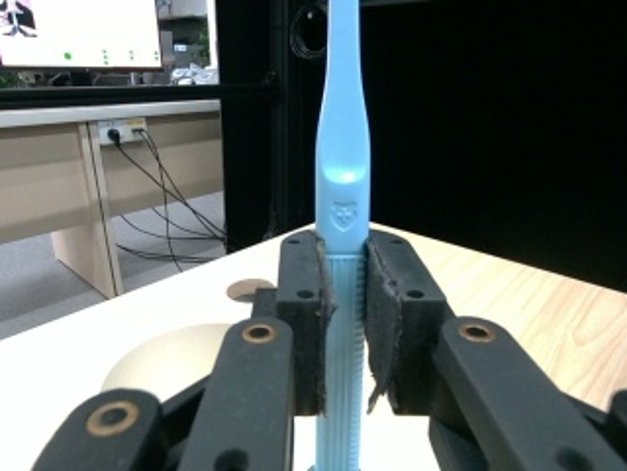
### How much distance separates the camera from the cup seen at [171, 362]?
191 mm

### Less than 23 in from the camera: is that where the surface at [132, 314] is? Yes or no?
yes

